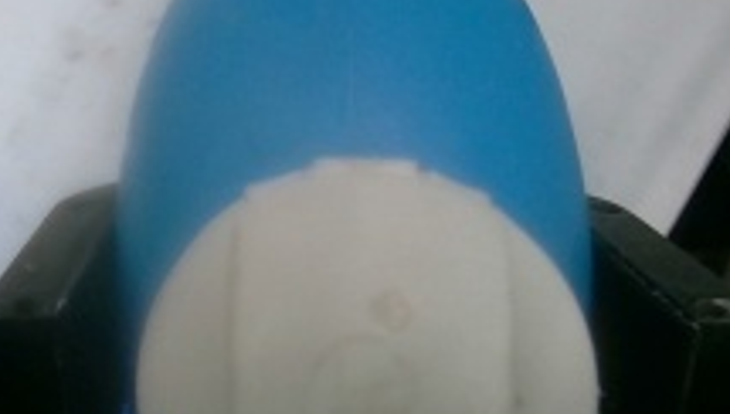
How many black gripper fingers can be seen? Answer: Two black gripper fingers can be seen, one on each side.
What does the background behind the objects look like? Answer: It is a plain, pale whitish-grey surface with a dark area at the right edge.
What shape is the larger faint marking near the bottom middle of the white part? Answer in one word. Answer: Circle
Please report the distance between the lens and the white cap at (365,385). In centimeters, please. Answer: 6cm.
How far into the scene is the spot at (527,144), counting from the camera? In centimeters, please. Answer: 8cm.
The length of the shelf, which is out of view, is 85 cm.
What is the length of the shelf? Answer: The shelf is 85 cm long.
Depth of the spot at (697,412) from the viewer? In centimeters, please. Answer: 8cm.
